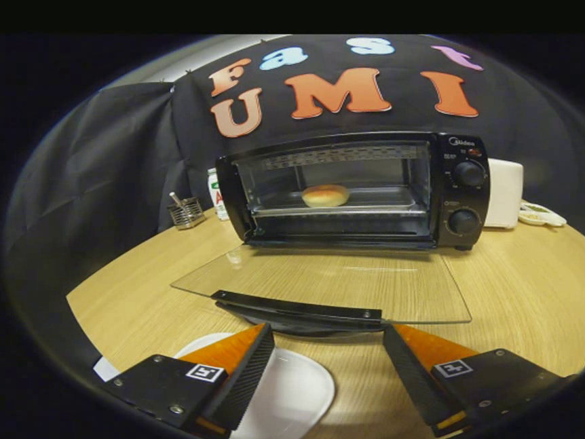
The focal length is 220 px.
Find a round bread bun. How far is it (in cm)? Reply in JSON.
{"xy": [326, 195], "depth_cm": 29.9}
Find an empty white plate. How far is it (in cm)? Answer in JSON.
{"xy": [286, 399], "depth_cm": 11.6}
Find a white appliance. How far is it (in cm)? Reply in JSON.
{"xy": [503, 193], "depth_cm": 27.0}
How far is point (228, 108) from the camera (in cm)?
70.8
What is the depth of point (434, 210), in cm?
23.2
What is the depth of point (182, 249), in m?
0.418
